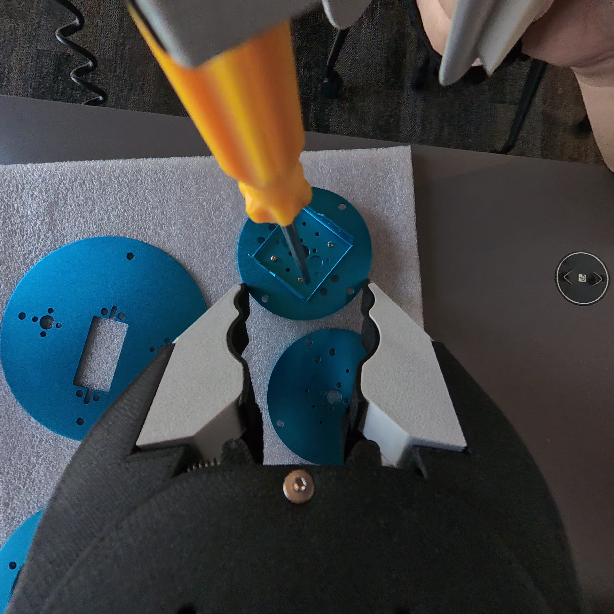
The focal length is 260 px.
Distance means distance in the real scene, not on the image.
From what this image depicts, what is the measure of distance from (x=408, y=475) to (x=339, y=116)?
110.0cm

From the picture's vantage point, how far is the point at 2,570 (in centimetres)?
14.4

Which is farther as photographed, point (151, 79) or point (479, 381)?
point (151, 79)

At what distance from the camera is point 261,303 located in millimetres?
142

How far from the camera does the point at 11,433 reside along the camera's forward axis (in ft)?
0.489

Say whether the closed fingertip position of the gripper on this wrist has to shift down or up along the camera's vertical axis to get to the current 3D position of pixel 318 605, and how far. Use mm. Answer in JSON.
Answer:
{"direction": "down", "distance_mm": 58}

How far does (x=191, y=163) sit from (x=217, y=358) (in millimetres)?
137

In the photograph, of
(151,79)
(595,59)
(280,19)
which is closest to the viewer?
(280,19)

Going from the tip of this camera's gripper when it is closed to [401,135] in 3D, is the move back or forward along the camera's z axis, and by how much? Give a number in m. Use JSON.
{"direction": "forward", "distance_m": 0.747}

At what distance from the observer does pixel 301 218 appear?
0.489ft

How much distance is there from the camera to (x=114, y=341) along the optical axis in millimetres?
152

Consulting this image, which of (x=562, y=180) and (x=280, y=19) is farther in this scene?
(x=562, y=180)

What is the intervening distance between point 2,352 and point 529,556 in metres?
0.239

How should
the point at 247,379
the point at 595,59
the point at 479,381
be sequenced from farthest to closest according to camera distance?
the point at 479,381
the point at 595,59
the point at 247,379

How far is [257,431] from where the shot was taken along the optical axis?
0.500ft

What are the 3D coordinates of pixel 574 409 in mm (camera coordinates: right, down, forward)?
(168, 64, 162)

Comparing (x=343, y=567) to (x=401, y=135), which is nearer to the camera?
(x=343, y=567)

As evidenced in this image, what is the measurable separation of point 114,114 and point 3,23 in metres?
1.425

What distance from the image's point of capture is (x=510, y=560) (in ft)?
0.135

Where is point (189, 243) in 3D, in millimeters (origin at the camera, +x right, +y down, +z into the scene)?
(-72, -39, 158)

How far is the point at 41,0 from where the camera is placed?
880 mm

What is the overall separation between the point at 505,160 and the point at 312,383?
0.623ft

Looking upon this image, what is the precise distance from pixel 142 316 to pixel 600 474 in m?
0.297

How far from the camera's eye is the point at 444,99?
0.912 metres

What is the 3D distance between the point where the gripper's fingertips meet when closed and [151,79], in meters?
1.183

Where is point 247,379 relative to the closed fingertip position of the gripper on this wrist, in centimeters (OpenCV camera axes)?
(-1.7, 3.6, -7.5)

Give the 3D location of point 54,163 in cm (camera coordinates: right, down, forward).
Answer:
(-15.5, -8.8, 15.7)
